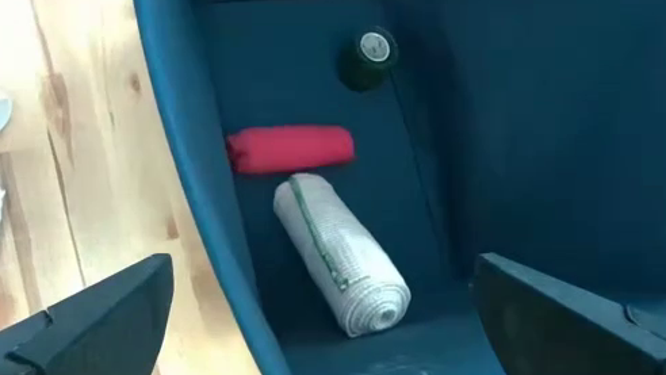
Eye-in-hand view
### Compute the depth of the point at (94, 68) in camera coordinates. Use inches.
Approximately 15.9 in

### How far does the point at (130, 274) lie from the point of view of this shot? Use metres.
Approximately 0.088 m

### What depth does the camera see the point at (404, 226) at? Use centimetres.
Approximately 46.0 cm

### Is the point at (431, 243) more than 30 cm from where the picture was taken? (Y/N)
Y

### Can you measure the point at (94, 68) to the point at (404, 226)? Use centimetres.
Approximately 34.1 cm

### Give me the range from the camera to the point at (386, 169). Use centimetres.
Approximately 46.7 cm

